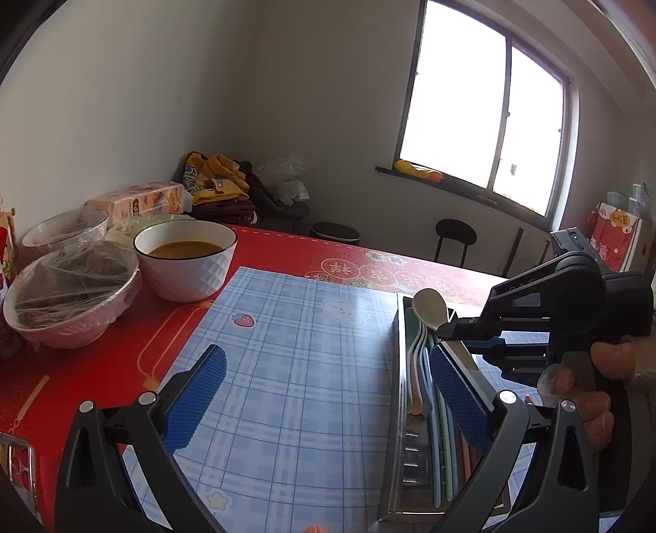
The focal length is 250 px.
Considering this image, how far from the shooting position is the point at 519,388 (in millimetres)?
236

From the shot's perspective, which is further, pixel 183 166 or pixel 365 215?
pixel 365 215

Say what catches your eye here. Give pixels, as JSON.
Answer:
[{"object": "bench", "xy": [62, 381]}]

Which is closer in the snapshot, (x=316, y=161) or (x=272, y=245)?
(x=272, y=245)

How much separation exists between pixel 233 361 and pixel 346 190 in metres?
1.127

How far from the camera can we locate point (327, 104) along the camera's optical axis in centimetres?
104.6

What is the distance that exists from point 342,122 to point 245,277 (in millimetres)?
1047

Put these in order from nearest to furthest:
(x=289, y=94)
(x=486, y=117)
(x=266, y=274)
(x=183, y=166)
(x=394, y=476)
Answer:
(x=394, y=476) < (x=266, y=274) < (x=183, y=166) < (x=289, y=94) < (x=486, y=117)

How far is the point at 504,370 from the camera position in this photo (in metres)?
0.162

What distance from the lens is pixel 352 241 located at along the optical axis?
3.627ft

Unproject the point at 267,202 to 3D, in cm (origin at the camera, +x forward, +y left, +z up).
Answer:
(91.9, 22.3, 26.6)

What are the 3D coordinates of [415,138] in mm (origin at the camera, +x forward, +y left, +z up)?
(1220, -507, 757)

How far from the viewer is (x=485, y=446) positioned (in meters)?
0.053

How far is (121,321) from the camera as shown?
0.734ft

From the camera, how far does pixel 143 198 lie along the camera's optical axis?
44.4 centimetres

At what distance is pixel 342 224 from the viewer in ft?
4.245

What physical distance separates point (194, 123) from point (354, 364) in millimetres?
969

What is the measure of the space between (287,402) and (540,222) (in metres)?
2.028
